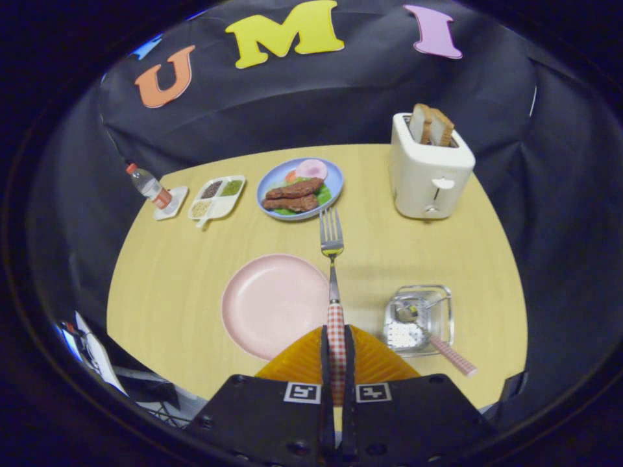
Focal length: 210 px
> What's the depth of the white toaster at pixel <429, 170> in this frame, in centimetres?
27.3 centimetres
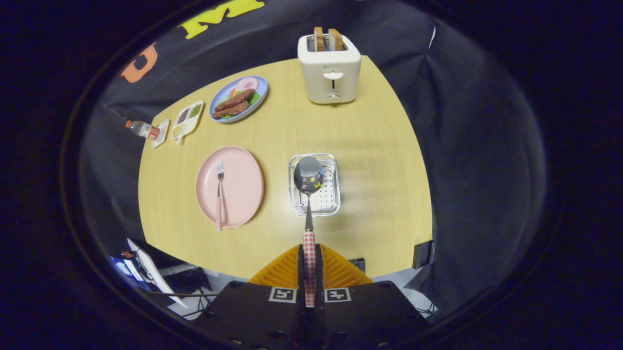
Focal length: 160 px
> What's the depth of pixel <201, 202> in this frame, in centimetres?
31.5 centimetres
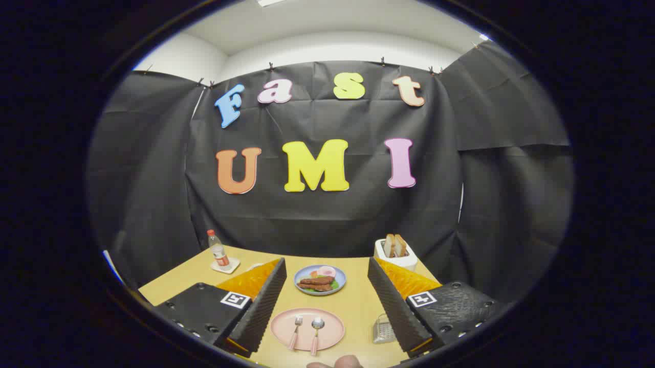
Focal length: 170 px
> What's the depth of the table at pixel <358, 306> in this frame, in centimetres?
39.0 centimetres
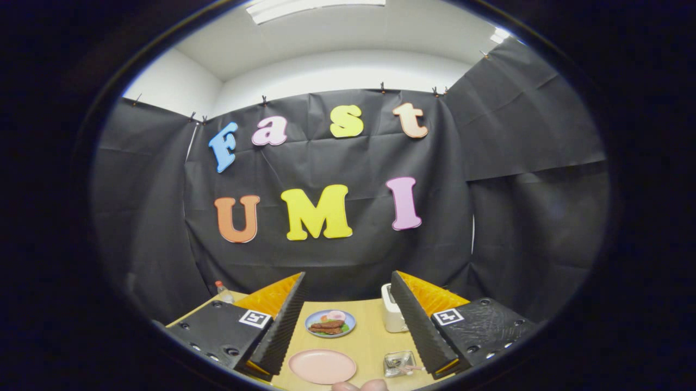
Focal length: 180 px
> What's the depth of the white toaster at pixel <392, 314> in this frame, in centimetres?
42.2 centimetres
